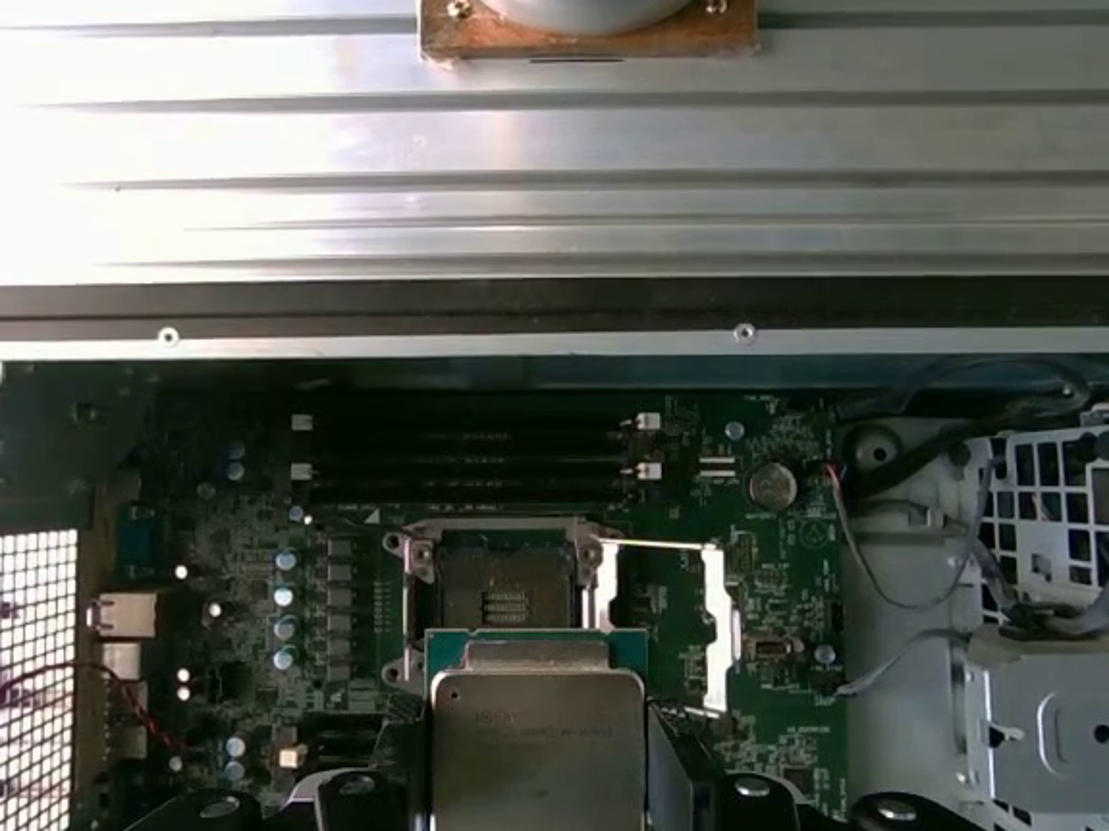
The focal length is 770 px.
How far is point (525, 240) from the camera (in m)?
0.351
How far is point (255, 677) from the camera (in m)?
0.323
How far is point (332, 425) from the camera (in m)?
0.329
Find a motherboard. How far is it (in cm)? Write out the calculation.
Position in the image: (313, 531)
Edges: (162, 595), (839, 604)
Size in the image = √((839 - 162)² + (604 - 595)²) = 677 px
Real size ≈ 28.1 cm
Distance from the camera = focal length × real size / size in the image = 770 × 28.1 / 677 = 32.0 cm
